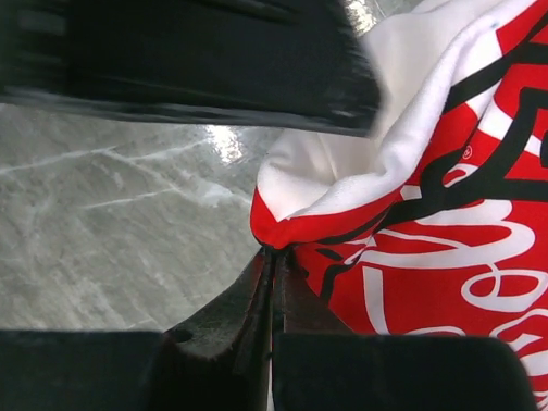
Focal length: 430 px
> I'd like the distance from the camera to point x=405, y=149.
12.7 cm
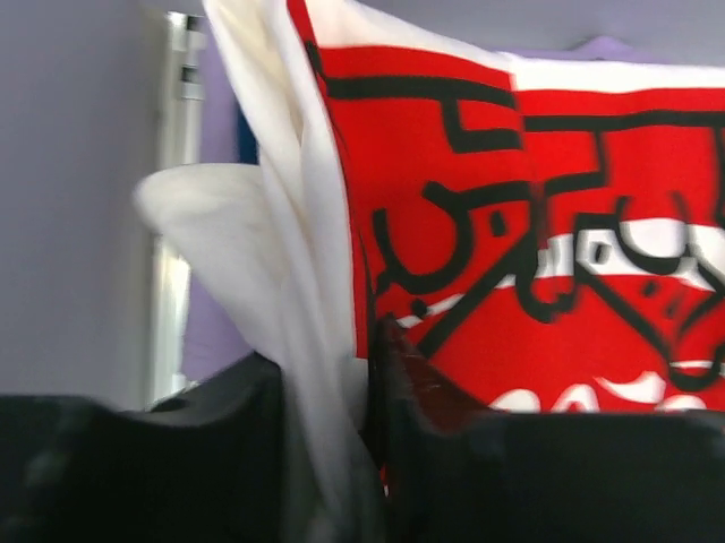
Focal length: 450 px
> I'd like the distance from the camera to point x=380, y=272.
16.3 cm
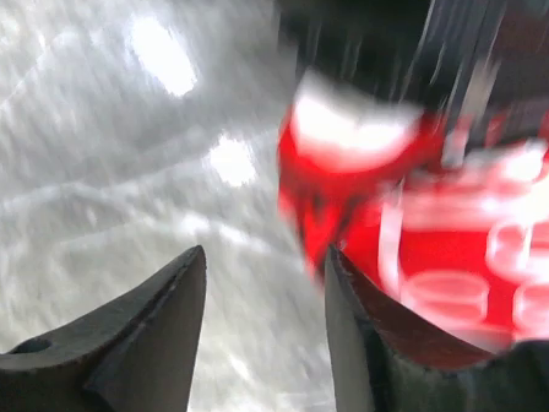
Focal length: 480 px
> I'd like the distance from the camera to point x=385, y=47.
10.3 cm
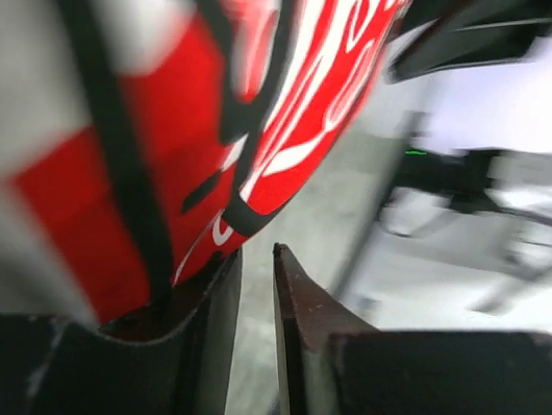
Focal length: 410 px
> I'd like the distance from the camera to point x=269, y=309.
24.6 cm
